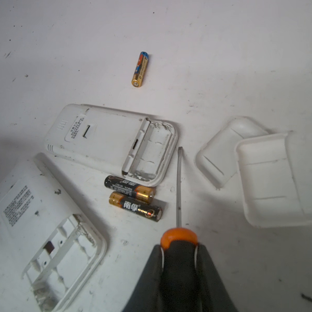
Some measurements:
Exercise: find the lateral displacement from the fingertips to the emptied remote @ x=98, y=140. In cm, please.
left 7.0
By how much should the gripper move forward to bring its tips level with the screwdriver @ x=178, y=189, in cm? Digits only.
4.9
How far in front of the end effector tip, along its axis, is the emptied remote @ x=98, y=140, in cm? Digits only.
8.1
